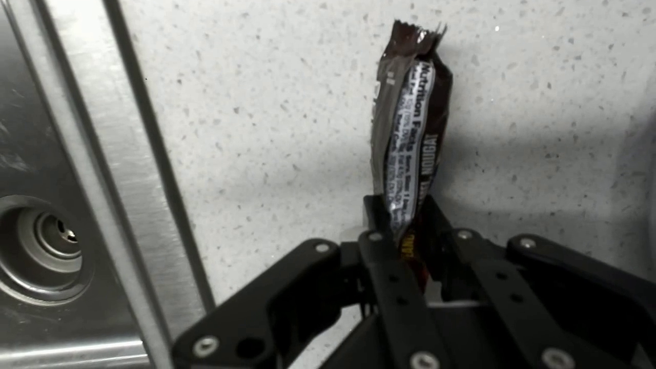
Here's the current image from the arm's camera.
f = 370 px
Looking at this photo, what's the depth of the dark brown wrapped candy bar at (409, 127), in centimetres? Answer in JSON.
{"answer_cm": 13.3}
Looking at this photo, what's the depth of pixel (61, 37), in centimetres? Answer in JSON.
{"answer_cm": 16.2}
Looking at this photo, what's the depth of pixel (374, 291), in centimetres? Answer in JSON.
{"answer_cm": 9.2}
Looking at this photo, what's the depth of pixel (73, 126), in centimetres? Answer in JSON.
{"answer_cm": 17.6}
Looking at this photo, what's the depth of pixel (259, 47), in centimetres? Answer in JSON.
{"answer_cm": 15.9}
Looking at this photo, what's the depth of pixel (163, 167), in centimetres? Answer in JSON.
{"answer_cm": 17.8}
